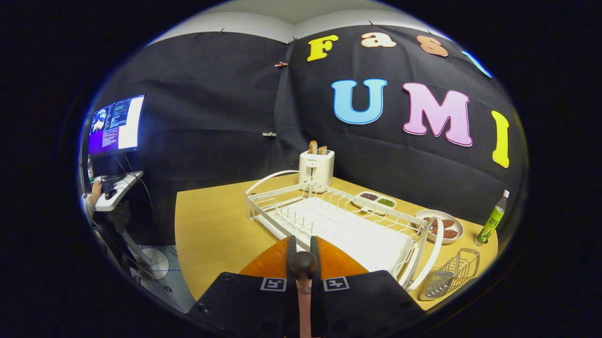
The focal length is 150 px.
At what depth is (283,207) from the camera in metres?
0.459

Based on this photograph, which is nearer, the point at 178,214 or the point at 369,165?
the point at 178,214

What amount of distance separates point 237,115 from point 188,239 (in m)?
0.847

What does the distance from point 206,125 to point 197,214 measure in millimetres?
636

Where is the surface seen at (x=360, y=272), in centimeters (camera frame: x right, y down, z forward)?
(3.3, 6.7, 7.1)

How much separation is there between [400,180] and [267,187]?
2.030ft

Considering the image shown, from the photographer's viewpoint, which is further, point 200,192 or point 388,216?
point 200,192

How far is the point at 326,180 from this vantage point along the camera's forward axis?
58.8cm

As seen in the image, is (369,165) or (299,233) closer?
(299,233)

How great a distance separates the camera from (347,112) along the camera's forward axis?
0.752 metres

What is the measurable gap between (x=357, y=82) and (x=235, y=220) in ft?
3.012

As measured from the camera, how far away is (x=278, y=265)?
0.084 metres

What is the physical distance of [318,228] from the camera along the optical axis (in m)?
0.366

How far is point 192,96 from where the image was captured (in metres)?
0.584

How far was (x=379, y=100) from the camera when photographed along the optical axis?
61.7 centimetres

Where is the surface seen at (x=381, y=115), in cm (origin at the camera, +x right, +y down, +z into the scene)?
(37.4, -33.5, 63.4)

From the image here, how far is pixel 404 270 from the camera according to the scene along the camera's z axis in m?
0.194

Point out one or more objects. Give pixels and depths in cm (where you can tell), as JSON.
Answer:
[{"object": "orange plate", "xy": [265, 267]}, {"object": "monitor", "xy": [116, 124]}, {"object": "white wire dish rack", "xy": [338, 220]}, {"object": "spoon", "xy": [302, 265]}, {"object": "wooden table", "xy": [211, 239], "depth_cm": 27.1}, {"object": "white toaster", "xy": [316, 166], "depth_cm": 55.6}]
